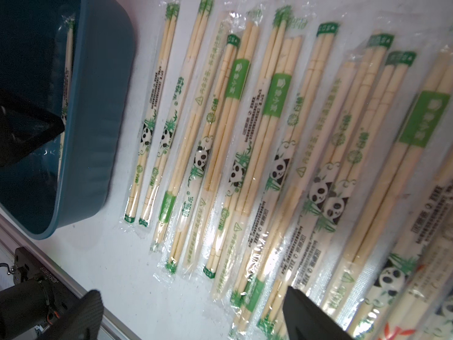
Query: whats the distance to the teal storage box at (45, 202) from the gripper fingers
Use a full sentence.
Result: The straight-line distance between the gripper tips and the teal storage box at (45, 202) is 269mm.
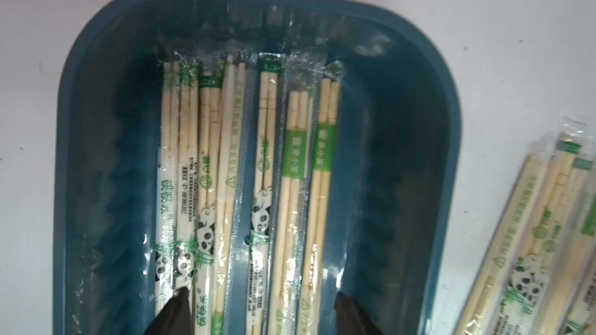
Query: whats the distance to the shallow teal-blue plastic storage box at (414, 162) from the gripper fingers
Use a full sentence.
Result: The straight-line distance between the gripper tips and the shallow teal-blue plastic storage box at (414, 162) is 101mm.
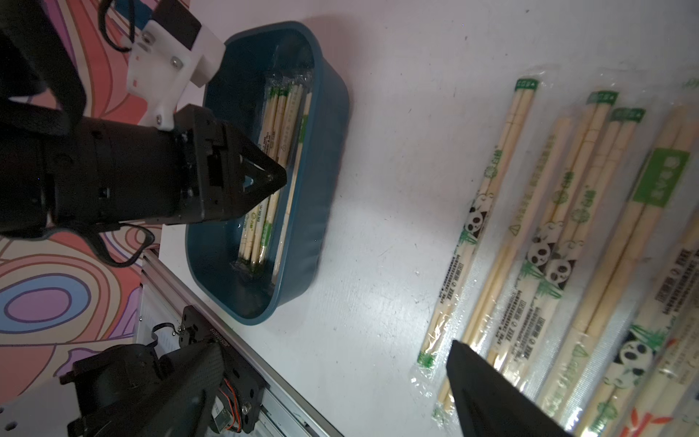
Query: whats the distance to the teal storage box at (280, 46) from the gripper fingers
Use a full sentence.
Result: The straight-line distance between the gripper tips and the teal storage box at (280, 46) is 253mm.
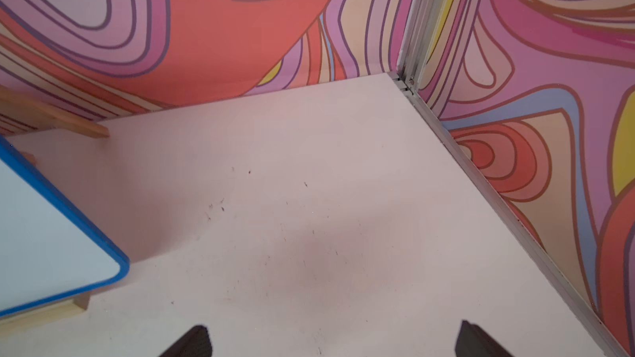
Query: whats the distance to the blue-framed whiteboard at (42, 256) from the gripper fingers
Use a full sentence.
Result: The straight-line distance between the gripper tips and the blue-framed whiteboard at (42, 256) is 210mm.
